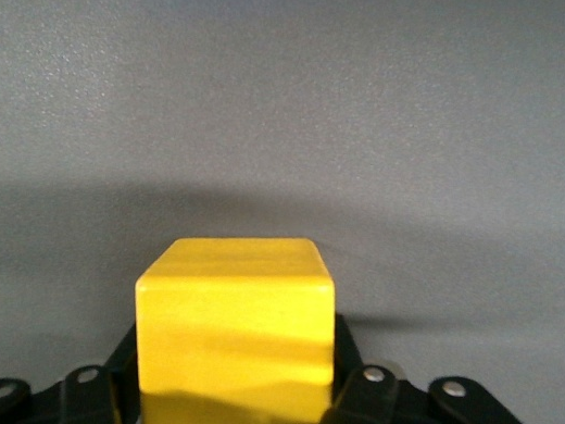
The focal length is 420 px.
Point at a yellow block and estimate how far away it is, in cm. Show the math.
Location: (237, 311)
Edges: (138, 344), (333, 344)
Size in pixels = 333 − 138 = 195 px
Real size ≈ 4.9 cm
Distance = focal length × real size / size in pixels = 420 × 4.9 / 195 = 10.6 cm
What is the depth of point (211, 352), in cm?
10.5
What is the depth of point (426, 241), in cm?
15.2
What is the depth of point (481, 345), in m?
0.156
